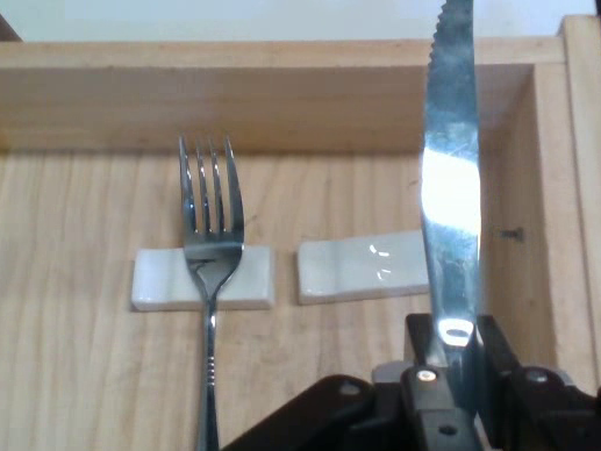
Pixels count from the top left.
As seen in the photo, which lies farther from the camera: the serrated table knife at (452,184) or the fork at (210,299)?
fork
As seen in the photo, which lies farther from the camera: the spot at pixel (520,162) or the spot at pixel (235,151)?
spot at pixel (235,151)
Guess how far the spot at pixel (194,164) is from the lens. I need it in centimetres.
41.5
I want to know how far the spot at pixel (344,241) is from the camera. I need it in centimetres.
38.2
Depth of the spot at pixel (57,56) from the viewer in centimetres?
36.2
